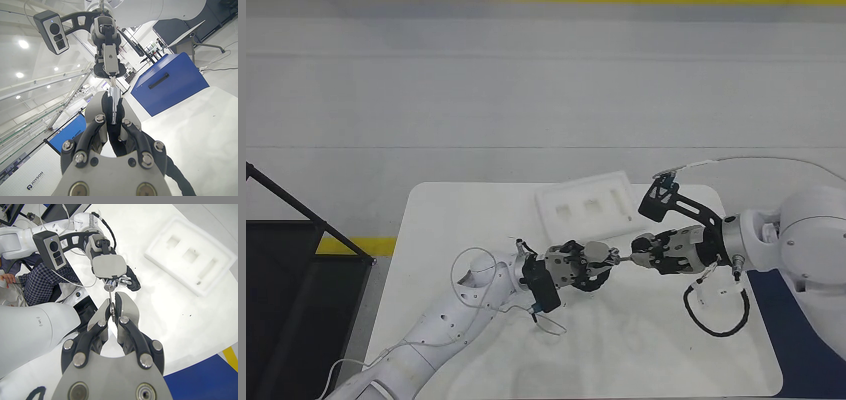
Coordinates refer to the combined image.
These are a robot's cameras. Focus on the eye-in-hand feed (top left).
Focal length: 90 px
The blue cabinet located at 167,83 sits 55.7 cm from the camera.
The range offset of the point at 23,136 beyond the point at 133,155 is 434.8 cm.
Depth-wise, of the point at 49,80 and the chrome lock cylinder located at 113,104, the nearer is the chrome lock cylinder located at 113,104.
The estimated depth of the point at 75,44 from the camera is 508.4 cm.
The estimated depth of the point at 36,174 from the camera is 181.9 cm.
Going straight from the point at 133,155 to the blue cabinet located at 167,83 covers 60.9 cm.
The distance between the camera and the point at 134,134 comes out to 7.8 cm.
Along the camera's viewing axis, the point at 174,59 is 49.7 cm out.
